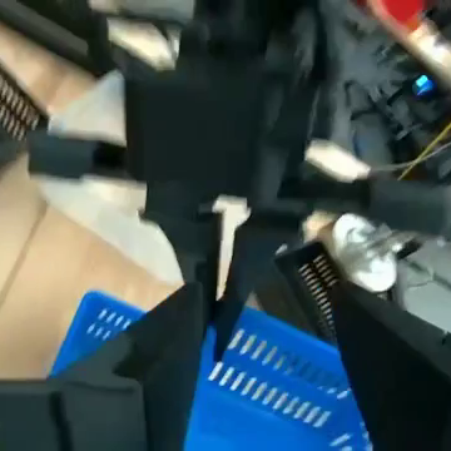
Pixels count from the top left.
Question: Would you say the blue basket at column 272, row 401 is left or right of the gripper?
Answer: Right

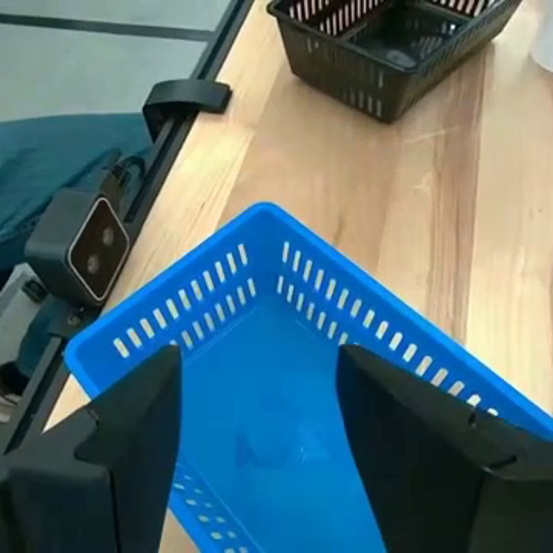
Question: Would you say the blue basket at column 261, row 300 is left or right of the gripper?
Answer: Right

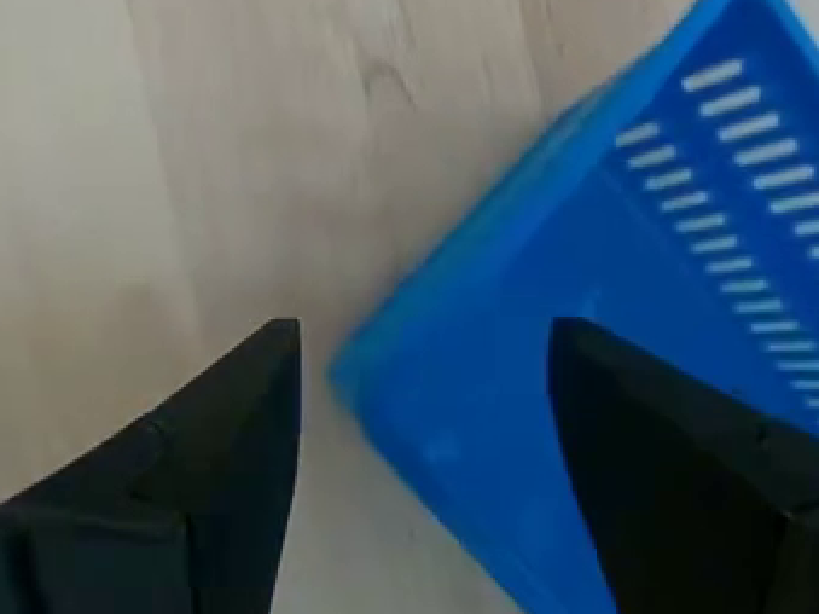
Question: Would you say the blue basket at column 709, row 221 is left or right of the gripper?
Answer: Right

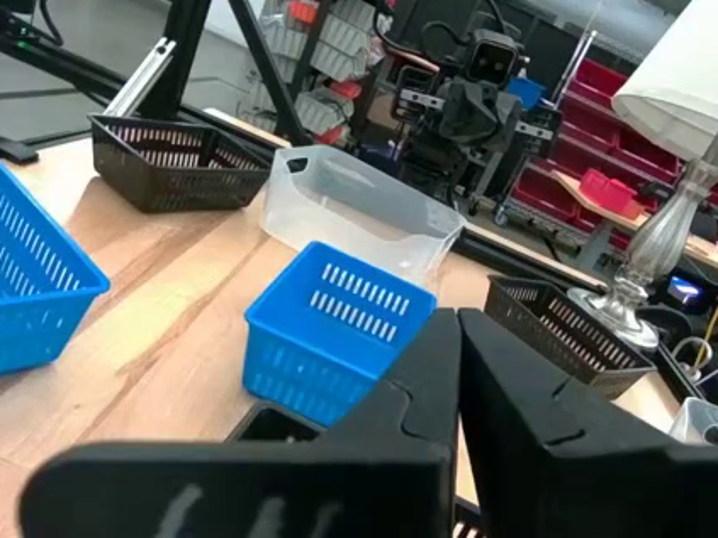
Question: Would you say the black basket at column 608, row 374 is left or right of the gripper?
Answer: Right

